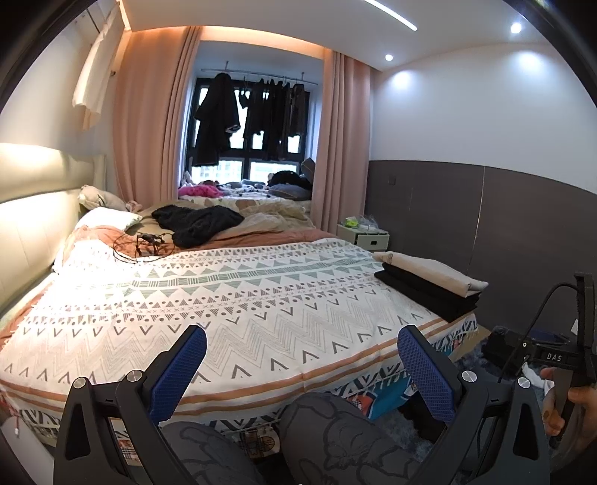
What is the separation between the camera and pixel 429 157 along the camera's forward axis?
1.570 meters

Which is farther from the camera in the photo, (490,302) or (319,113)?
(319,113)

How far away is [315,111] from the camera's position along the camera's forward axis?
250.9 centimetres

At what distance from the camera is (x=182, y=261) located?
93.7 centimetres

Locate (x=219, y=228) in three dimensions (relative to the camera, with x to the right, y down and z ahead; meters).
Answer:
(-0.464, -0.177, 1.259)

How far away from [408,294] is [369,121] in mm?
2117

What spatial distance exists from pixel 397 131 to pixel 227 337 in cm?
226.7

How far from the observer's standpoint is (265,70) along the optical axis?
1933 millimetres

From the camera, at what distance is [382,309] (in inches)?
26.21

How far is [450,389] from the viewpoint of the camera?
0.061 metres

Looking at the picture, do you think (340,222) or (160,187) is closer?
(160,187)

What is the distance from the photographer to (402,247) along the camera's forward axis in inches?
78.09

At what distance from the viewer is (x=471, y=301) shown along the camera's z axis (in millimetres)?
663

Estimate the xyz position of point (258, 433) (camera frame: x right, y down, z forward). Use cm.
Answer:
(-8.9, 38.2, 39.0)

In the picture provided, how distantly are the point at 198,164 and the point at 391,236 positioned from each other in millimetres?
2007

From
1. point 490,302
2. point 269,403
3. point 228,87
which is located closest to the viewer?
point 269,403

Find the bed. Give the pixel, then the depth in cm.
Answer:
[261, 299], 68.8 cm

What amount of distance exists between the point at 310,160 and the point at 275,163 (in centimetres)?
81.1
